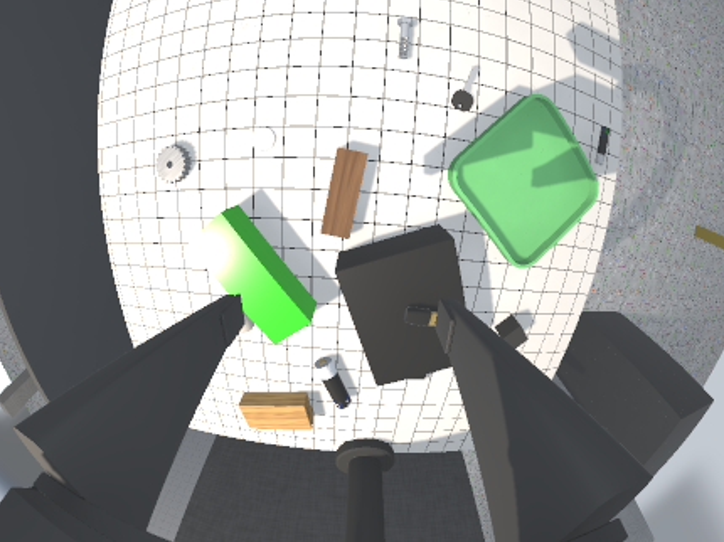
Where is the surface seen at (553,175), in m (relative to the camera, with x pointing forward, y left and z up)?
(0.255, -0.196, 0.098)

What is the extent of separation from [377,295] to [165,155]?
244 mm

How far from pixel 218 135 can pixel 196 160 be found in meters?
0.034

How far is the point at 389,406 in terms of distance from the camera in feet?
1.201

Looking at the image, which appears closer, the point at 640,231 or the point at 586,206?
the point at 586,206

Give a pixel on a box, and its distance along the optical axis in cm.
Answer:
(396,288), 24.7 cm

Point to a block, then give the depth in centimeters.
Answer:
(344, 192), 25.1 centimeters

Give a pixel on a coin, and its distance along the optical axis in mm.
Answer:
(263, 138), 245 mm

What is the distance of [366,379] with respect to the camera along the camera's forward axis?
34.8 cm

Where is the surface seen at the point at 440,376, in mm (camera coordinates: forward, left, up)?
(348, -97, -129)

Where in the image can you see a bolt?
(404, 36)

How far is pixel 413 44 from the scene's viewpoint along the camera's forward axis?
0.216 metres

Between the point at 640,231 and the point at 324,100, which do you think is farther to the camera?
the point at 640,231

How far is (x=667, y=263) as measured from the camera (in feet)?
4.000

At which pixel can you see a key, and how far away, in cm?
[463, 93], 22.9 cm

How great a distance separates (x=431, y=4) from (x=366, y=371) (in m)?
0.399

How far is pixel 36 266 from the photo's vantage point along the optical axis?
0.247m

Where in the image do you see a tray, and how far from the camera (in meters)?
(526, 180), 0.259 meters

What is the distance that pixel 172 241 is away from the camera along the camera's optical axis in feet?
0.922

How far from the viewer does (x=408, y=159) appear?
0.841 ft

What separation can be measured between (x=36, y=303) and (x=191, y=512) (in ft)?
1.650

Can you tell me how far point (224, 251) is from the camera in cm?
24.4
